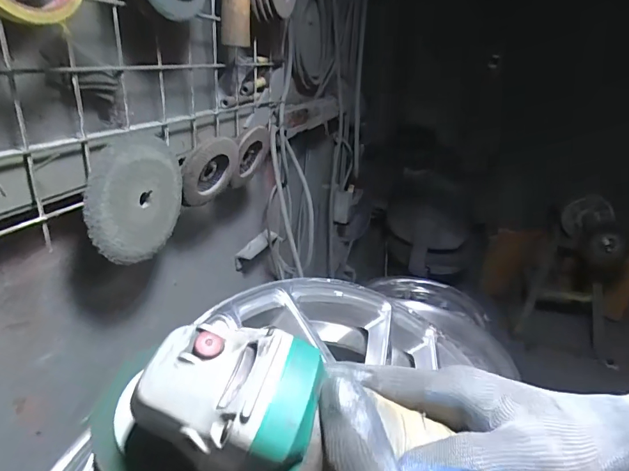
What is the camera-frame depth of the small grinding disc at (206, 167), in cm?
51.8
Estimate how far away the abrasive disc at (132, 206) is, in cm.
42.4
